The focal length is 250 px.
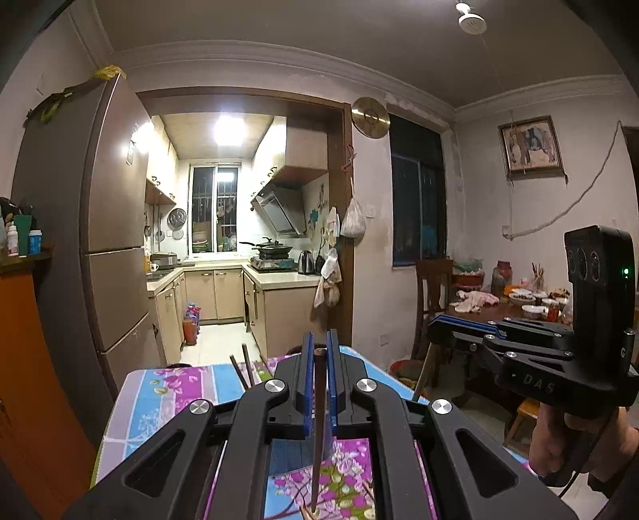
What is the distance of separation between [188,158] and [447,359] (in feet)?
13.38

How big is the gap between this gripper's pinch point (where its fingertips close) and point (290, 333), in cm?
182.3

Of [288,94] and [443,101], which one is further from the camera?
[443,101]

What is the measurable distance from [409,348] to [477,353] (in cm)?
216.3

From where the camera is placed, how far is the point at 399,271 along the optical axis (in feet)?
6.18

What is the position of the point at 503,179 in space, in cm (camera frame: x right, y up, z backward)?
(167.9, 84.1, -164.4)

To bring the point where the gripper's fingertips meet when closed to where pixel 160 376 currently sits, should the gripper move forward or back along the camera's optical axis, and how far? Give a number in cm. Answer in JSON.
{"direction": "forward", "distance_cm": 44.7}

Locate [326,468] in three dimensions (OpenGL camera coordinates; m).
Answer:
(0.014, -0.350, -0.339)

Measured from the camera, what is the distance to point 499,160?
1.64 metres

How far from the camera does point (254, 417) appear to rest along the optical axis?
6.5cm

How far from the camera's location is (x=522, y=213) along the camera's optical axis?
59.77 inches

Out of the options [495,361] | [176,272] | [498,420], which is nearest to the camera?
[495,361]

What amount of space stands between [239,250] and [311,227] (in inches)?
66.48

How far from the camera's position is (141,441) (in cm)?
31.7

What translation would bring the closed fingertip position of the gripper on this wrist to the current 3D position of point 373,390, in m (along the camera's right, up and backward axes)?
(0.019, -0.005, 0.055)

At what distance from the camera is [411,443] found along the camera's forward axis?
0.05 meters

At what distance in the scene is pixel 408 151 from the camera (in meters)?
1.91

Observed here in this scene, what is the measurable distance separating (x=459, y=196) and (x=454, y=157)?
0.41 m

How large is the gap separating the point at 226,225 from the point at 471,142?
3399 millimetres

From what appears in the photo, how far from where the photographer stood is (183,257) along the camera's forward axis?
10.284 ft

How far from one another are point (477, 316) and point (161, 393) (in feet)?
4.51

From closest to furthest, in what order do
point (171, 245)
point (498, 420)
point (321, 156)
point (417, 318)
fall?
1. point (498, 420)
2. point (321, 156)
3. point (417, 318)
4. point (171, 245)

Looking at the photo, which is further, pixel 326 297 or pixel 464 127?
pixel 464 127

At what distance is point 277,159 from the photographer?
1879 mm

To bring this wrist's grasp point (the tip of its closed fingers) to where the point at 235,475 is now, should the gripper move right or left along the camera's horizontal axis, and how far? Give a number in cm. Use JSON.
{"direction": "left", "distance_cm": 2.0}

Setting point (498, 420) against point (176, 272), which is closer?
point (498, 420)

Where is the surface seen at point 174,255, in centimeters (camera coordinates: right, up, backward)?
(-178.5, 21.9, -267.4)
